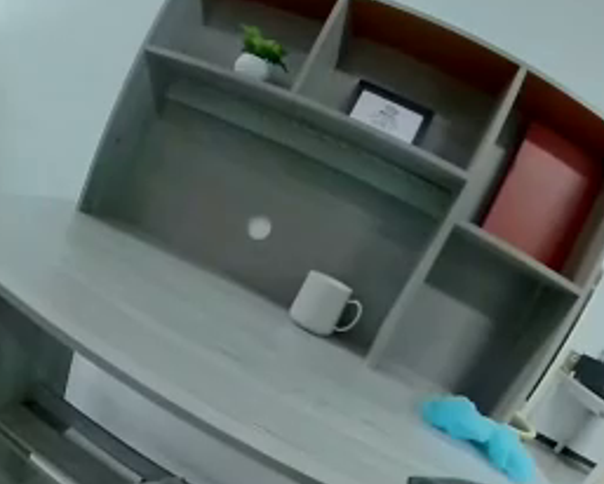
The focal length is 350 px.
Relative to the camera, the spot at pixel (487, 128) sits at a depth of 56 cm.
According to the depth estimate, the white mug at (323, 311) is 59 cm from the camera.
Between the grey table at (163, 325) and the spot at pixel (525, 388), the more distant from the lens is the spot at pixel (525, 388).
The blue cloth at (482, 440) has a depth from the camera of 40 cm.
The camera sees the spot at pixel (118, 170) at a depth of 71 cm.
